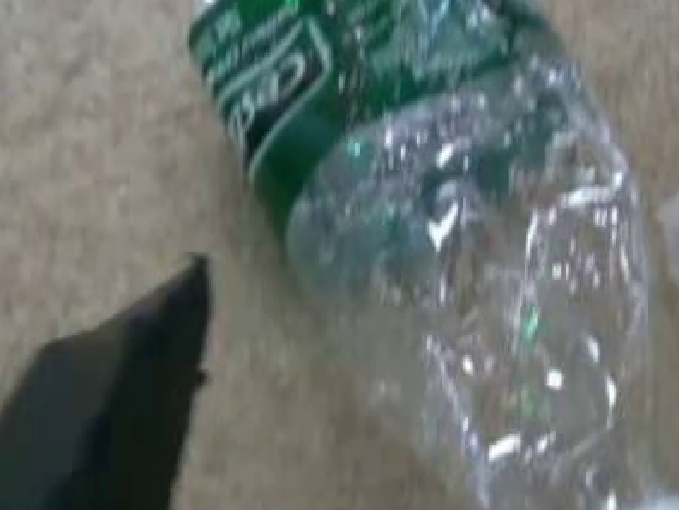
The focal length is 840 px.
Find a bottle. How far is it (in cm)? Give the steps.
Pixel: (438, 172)
Opposite edges: (326, 325), (627, 163)
Apparent size = √((627 - 326)² + (325 - 163)²) = 342 px
Real size ≈ 6.9 cm
Depth = focal length × real size / apparent size = 840 × 6.9 / 342 = 16.9 cm
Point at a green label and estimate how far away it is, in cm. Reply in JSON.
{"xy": [381, 0], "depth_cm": 18.0}
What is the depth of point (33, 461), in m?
0.083
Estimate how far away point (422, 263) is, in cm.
17.0
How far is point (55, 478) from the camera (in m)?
0.081
